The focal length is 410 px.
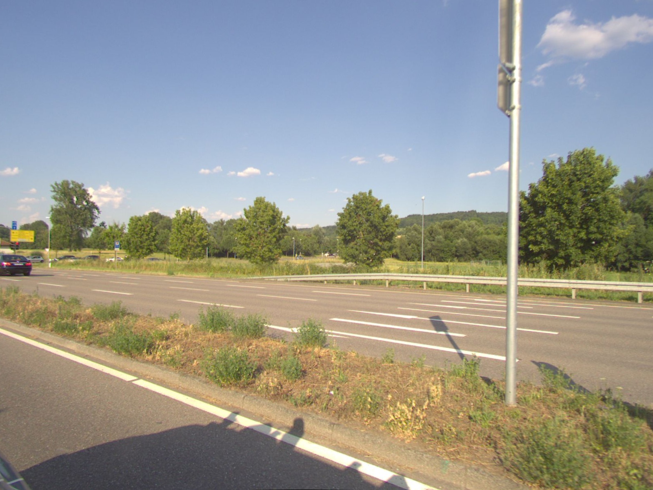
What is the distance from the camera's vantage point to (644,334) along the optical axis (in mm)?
8656

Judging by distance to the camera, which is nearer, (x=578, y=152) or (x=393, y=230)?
(x=578, y=152)

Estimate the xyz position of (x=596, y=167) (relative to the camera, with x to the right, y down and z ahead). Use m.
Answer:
(17.23, -4.82, 27.00)

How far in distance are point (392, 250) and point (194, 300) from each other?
1129 inches

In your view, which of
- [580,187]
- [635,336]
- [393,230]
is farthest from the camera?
[393,230]

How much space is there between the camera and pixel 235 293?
674 inches

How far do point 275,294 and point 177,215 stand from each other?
145 feet

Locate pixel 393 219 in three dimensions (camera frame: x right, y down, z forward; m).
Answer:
(6.08, -2.23, 37.49)

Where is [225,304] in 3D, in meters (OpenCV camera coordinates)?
(-3.08, 1.76, 12.25)

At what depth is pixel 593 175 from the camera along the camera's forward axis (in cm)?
2718

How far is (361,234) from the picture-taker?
39063 millimetres

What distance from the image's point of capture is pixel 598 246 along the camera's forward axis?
27.7 m

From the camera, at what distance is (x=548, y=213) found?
1064 inches

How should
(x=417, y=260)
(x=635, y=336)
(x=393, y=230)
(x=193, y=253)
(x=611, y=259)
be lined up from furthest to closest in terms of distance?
1. (x=193, y=253)
2. (x=393, y=230)
3. (x=611, y=259)
4. (x=417, y=260)
5. (x=635, y=336)

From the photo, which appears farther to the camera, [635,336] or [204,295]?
[204,295]

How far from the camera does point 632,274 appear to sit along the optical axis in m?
19.1

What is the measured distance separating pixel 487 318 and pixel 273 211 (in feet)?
126

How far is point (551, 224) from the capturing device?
27.0 meters

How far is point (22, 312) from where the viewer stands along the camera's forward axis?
8.44 meters

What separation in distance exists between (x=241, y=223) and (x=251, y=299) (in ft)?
113

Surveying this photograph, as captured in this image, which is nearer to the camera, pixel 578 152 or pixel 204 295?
pixel 204 295

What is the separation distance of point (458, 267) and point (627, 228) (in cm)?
1460

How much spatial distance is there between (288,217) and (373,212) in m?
12.6
